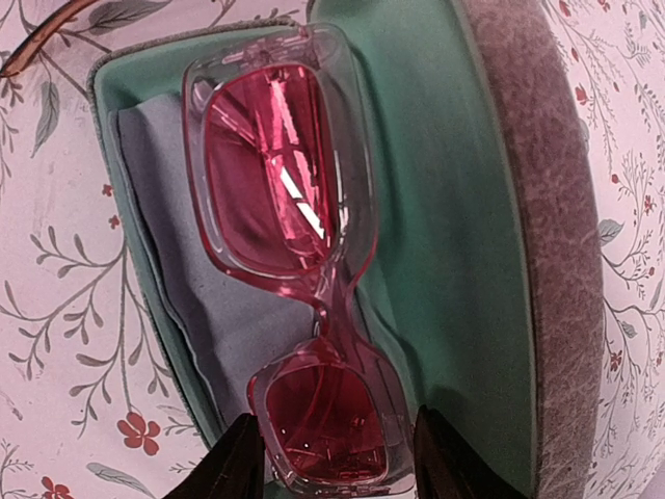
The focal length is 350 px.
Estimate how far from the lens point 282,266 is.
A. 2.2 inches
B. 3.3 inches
B

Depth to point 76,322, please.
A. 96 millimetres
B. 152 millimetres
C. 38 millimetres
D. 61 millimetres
A

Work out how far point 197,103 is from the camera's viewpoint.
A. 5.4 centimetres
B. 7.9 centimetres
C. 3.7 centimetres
B

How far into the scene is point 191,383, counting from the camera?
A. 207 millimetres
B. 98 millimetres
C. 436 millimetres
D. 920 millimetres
B

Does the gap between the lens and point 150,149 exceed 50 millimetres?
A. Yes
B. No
A

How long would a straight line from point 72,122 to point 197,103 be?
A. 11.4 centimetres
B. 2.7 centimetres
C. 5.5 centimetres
C

